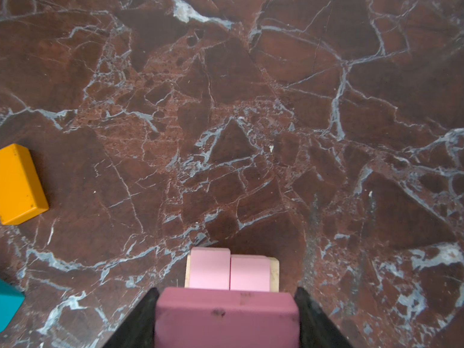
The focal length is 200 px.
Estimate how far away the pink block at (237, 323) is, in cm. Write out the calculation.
Real size ~ 5.9 cm
Edge pixels: (155, 323), (298, 323)
Size in pixels = 298 - 155 = 143 px
Depth = focal length * real size / size in pixels = 200 * 5.9 / 143 = 8.3 cm
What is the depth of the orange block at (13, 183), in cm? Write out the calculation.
Real size ~ 6.1 cm
Edge pixels: (1, 149), (27, 220)
Size in pixels = sqrt((27 - 1)**2 + (220 - 149)**2) = 76 px
Depth = focal length * real size / size in pixels = 200 * 6.1 / 76 = 16.1 cm
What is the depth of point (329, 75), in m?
0.213
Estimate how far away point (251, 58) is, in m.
0.211
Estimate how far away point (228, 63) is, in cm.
20.9
